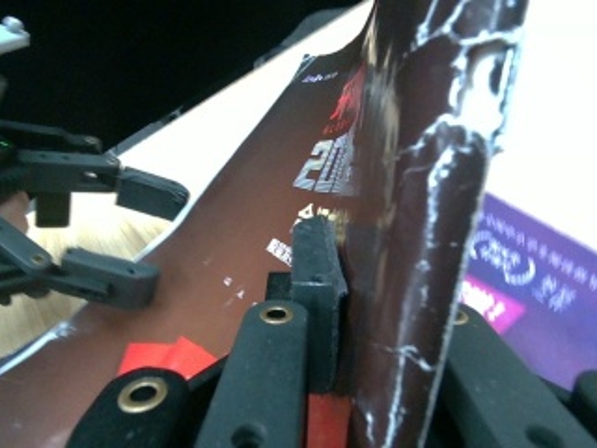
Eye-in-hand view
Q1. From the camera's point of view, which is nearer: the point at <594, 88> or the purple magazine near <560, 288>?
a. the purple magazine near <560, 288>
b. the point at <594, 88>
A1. a.

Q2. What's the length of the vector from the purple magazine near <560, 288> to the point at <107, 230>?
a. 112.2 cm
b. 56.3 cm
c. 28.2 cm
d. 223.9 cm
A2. c.

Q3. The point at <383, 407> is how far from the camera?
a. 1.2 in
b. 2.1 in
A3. b.

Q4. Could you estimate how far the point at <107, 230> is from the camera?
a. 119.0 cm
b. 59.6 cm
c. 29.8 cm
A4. c.

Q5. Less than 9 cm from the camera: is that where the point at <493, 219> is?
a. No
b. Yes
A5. a.

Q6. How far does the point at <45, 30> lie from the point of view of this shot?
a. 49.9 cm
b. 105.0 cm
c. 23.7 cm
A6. b.

